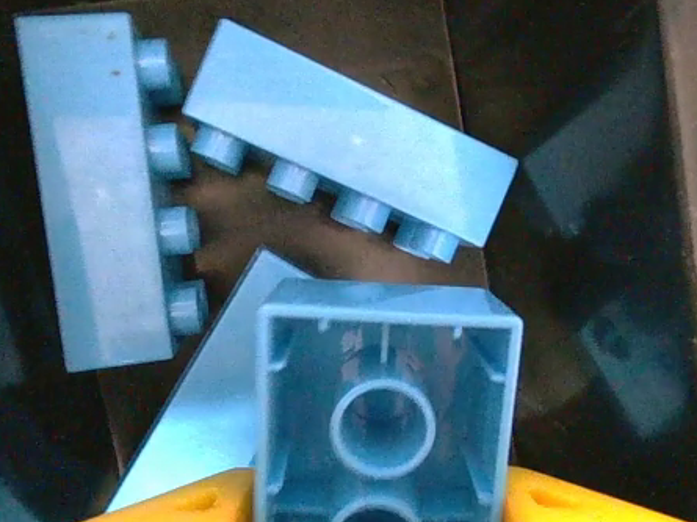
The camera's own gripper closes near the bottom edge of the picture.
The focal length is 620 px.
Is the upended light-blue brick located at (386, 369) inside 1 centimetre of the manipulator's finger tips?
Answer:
No
